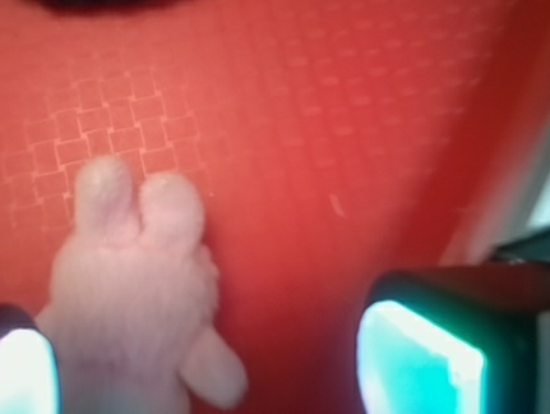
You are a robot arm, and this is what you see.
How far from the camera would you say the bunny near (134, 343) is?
0.091 metres.
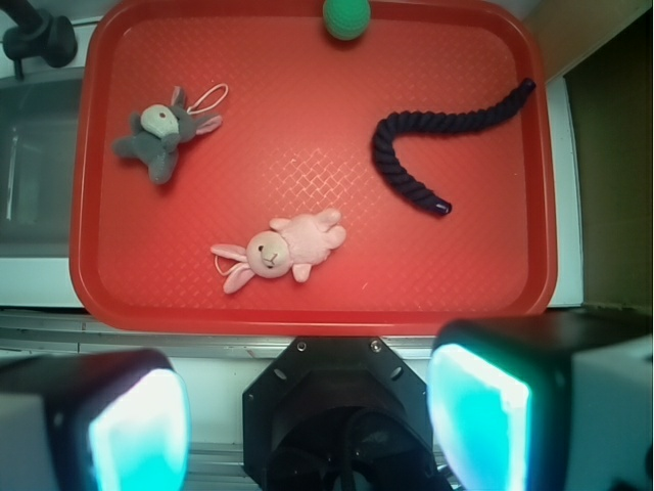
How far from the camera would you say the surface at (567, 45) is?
0.256 metres.
